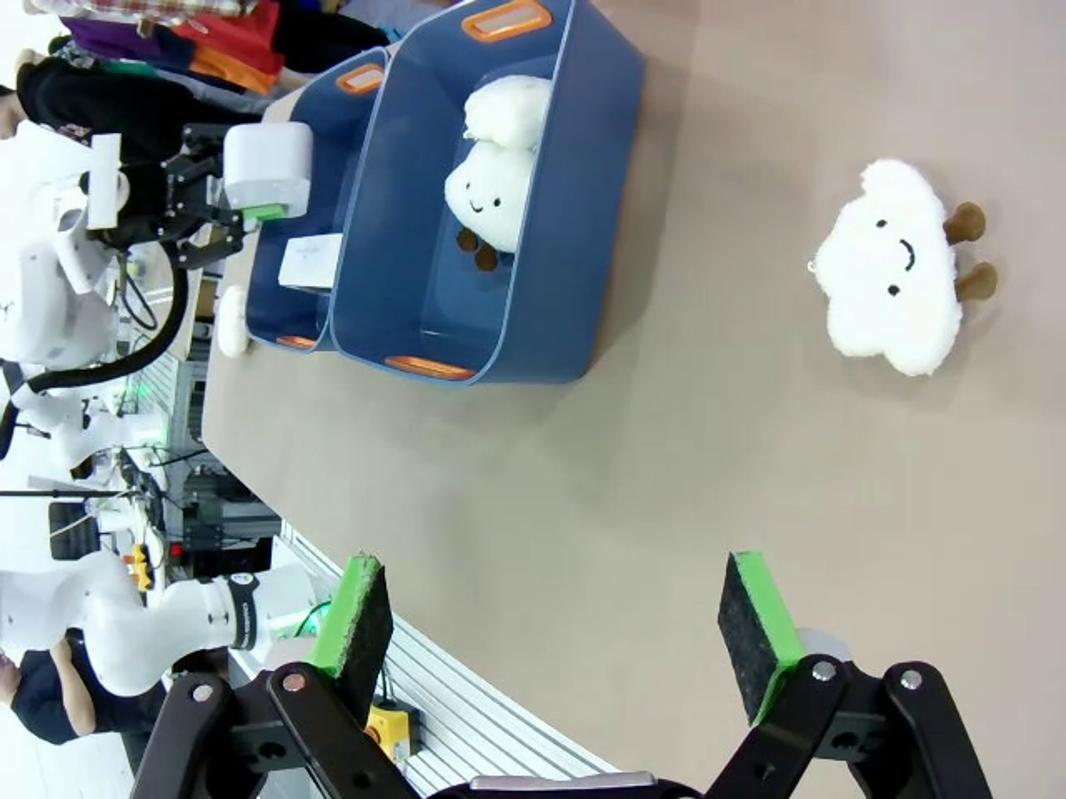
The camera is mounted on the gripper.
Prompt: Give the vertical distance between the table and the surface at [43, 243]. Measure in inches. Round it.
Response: 13 in

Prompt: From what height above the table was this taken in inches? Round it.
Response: 13 in

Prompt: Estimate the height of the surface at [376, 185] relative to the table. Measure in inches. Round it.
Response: 3 in

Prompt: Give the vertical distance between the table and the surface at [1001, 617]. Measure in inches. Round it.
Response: 0 in

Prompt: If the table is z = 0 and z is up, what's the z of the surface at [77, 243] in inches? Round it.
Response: 12 in

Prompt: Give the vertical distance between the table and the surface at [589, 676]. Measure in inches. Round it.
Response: 0 in

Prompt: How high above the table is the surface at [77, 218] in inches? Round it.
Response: 12 in

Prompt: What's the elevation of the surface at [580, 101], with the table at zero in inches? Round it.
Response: 3 in

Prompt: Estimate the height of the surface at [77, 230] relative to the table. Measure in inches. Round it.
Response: 12 in

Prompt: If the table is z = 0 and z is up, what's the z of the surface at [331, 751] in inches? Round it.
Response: 11 in

